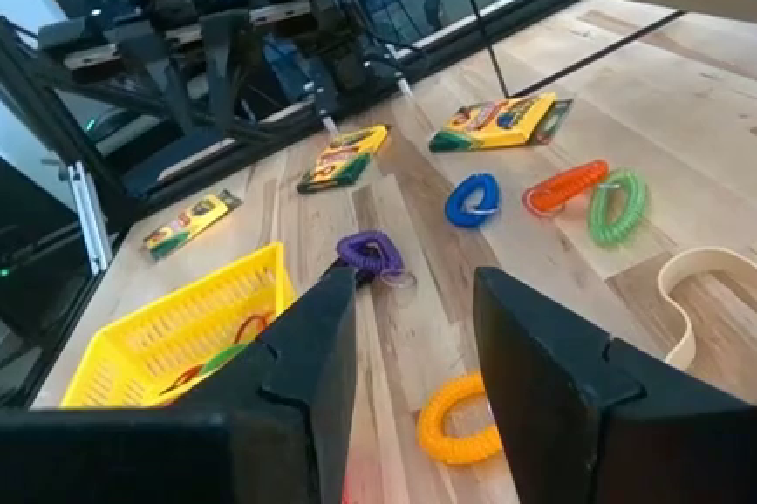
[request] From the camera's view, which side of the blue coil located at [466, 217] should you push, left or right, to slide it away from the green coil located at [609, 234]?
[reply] right
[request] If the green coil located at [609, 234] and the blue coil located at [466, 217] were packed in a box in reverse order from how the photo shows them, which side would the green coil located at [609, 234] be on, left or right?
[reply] left
